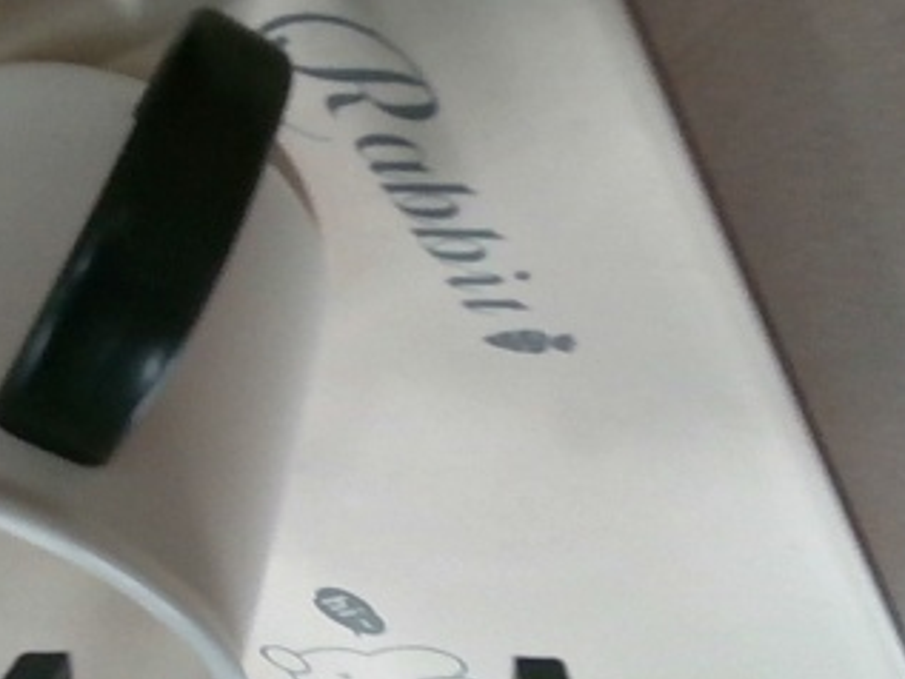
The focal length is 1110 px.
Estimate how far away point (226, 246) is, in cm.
12.9
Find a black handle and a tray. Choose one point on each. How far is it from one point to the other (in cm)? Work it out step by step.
Black handle: pixel (141, 269), depth ≈ 12.4 cm
Tray: pixel (560, 457), depth ≈ 24.5 cm
Offset in the image plane ≈ 7.8 cm
Depth offset = 24.5 − 12.4 = 12.1 cm
Straight-line distance = √(offset in the image plane² + depth offset²) = √(7.8² + 12.1²) = 14.4 cm
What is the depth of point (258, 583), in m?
0.166
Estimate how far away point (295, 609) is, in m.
0.320
